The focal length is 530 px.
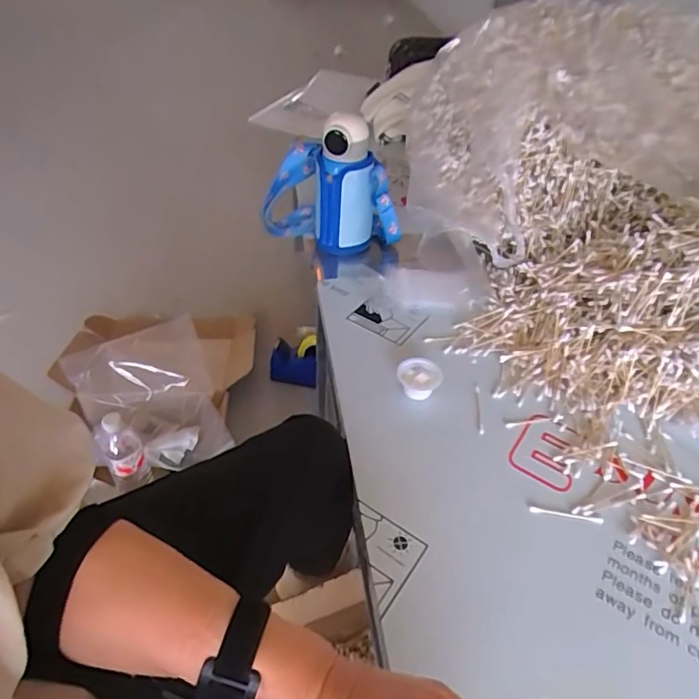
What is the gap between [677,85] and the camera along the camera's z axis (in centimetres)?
72.1

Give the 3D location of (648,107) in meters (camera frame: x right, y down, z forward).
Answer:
(0.408, -0.331, 0.713)

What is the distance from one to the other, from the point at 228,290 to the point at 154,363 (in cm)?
44.1

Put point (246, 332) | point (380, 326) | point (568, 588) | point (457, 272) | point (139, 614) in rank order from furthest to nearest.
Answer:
point (246, 332) > point (457, 272) > point (380, 326) > point (568, 588) > point (139, 614)

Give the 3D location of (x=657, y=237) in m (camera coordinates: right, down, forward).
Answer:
(0.390, -0.141, 0.663)

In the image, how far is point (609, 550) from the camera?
51.4 cm

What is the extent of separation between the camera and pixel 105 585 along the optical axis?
1.023 feet

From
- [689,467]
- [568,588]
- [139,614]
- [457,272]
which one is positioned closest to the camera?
[139,614]

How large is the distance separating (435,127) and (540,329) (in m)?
0.393

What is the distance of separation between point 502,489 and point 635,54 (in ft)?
2.004

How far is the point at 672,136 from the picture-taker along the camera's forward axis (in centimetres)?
72.7

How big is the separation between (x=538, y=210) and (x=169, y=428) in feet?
2.639

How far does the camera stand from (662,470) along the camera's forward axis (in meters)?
0.573

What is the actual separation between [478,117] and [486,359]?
1.271 ft

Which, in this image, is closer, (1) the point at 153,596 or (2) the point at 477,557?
(1) the point at 153,596

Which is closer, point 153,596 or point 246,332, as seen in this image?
point 153,596

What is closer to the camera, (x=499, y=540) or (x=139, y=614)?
(x=139, y=614)

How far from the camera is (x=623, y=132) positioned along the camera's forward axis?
0.749 m

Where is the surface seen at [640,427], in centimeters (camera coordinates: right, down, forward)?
(34.4, 9.2, 61.9)

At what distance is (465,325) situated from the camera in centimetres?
73.2

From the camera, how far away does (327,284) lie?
81.6cm

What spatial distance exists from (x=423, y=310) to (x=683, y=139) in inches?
17.06

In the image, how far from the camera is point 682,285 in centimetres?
61.7
